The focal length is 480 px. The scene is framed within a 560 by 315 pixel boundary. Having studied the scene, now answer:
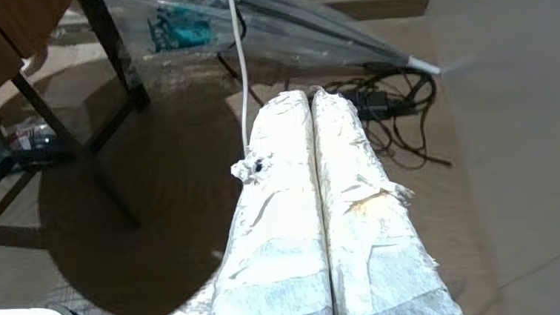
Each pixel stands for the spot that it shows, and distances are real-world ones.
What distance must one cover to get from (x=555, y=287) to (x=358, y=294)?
554 mm

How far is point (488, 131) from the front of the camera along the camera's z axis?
2.168 ft

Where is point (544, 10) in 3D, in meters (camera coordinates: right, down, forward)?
(0.277, -0.154, 0.499)

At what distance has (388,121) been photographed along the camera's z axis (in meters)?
0.79

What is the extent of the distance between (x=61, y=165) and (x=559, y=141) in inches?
28.31

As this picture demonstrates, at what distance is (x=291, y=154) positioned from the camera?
0.10 meters

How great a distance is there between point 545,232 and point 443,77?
35.3cm

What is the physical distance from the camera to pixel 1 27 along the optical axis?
1.046ft

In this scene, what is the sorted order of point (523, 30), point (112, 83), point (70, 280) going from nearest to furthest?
point (523, 30) < point (70, 280) < point (112, 83)

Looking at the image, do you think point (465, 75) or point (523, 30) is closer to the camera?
point (523, 30)

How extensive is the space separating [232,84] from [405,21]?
1.124 ft

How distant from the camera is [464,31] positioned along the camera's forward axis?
713mm

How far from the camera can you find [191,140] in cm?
81.7

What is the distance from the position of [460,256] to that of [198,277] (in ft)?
1.23

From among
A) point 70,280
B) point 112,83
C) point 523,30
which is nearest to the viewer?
point 523,30

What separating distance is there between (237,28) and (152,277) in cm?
38.4

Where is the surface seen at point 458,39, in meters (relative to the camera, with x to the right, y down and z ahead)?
(0.275, -0.182, 0.735)

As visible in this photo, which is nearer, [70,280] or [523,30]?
[523,30]

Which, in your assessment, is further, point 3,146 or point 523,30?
point 3,146

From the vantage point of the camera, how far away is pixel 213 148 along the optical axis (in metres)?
0.81

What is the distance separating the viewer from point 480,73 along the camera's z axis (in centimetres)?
67.3

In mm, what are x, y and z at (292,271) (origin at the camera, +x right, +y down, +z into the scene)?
(2, 17, 74)

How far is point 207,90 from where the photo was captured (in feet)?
2.84
